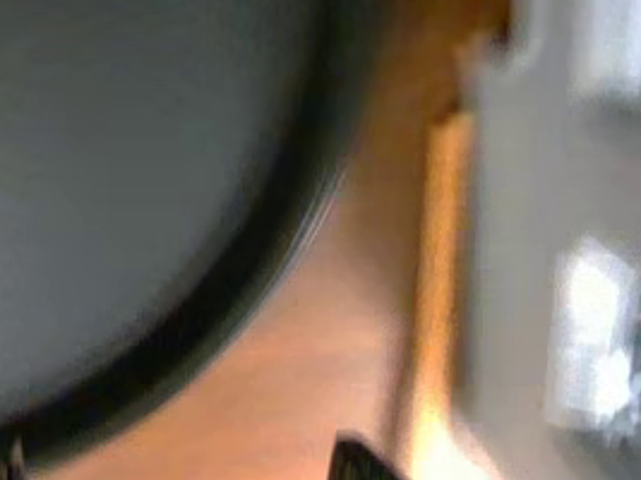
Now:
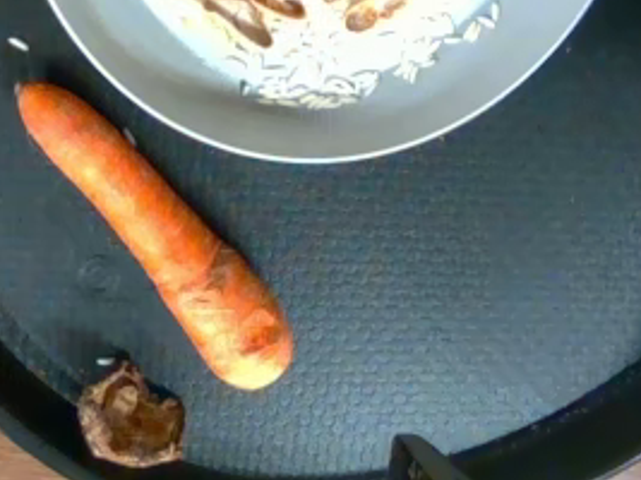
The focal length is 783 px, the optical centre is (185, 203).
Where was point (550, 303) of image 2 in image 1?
[86, 158]
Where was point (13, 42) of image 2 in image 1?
out of view
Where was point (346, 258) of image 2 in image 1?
out of view
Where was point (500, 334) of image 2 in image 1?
[49, 211]
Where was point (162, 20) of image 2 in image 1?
out of view
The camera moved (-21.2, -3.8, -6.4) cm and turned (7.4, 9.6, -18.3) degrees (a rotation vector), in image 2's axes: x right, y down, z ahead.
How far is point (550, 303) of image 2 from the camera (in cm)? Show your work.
Same point in image 1: (86, 158)
Lens distortion: small
Corrected for the turn = (86, 158) rotated by (-7.4, -9.6, 18.3) degrees = (-45, 207)
Parallax in x = -45 - 550 = -595 px
Pixels from centre = -45 - 185 = -230 px
Depth = (focal length × move right - pixels from centre × move ahead) / parallax = (783 × (-21.2) - (-230) × (-6.4)) / (-595) = (-16599.6 - 1472) / (-595) = -18071.6 / (-595) = 30.4 cm
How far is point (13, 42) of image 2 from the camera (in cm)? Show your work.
Same point in image 1: out of view, so can't triangulate
Estimated depth ≈ 25.4 cm
